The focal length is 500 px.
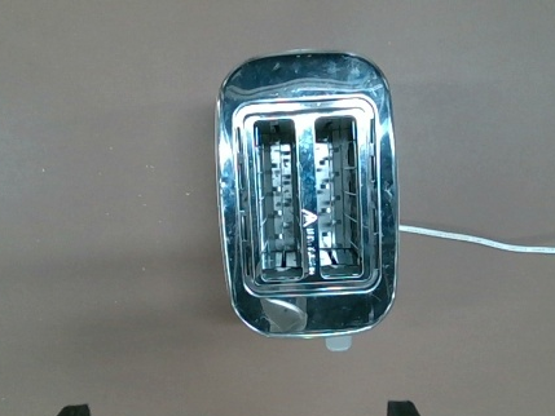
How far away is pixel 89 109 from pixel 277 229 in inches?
11.67

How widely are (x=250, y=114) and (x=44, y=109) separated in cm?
32.6

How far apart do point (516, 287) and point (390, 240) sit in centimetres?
27.4

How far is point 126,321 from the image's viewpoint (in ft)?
2.075

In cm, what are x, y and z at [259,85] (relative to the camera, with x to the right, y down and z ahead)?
(-1.5, -10.2, 42.4)

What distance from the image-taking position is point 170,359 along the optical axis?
2.082 feet

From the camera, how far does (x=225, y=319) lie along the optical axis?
62.8cm

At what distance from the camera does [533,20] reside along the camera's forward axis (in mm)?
586

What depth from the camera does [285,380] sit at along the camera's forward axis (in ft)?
2.073

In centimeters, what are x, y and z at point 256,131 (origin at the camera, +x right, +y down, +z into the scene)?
(-1.8, -6.6, 43.7)

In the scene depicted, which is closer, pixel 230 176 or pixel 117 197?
pixel 230 176

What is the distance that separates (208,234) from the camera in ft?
2.034

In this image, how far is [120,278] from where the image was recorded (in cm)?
62.8

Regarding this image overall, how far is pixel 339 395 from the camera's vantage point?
63.1 cm

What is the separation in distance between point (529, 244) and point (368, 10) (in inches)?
13.41

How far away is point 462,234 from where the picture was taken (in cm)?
60.8

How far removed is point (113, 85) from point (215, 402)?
0.418 meters

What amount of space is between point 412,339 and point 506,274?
14.0 centimetres

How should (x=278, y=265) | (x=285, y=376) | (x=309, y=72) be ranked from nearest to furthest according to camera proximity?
(x=309, y=72) → (x=278, y=265) → (x=285, y=376)

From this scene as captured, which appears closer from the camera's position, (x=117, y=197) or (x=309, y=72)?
(x=309, y=72)

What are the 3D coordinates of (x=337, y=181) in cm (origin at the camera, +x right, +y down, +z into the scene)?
(5.6, -2.5, 47.7)

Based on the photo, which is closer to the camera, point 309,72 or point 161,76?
point 309,72

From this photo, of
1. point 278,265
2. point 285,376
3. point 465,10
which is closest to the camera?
point 278,265
